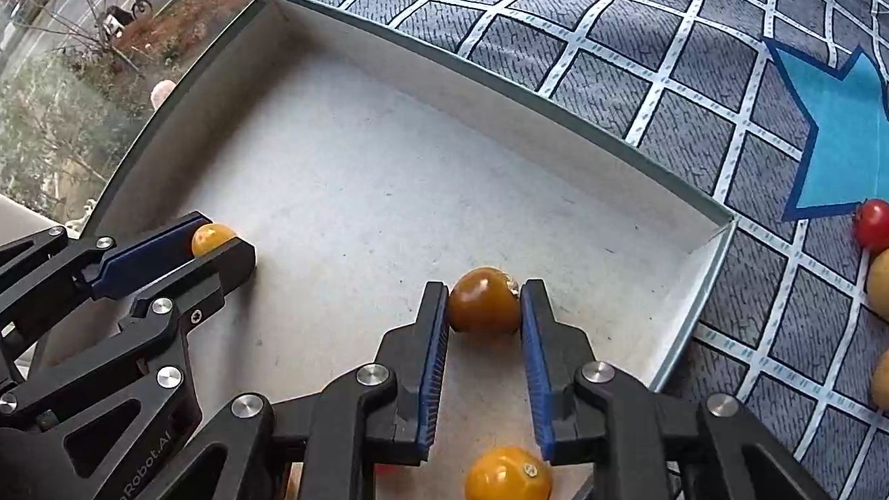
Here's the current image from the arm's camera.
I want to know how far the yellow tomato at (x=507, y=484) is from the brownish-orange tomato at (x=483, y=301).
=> about 2.1 inches
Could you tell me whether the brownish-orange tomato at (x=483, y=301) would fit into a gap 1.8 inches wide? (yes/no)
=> yes
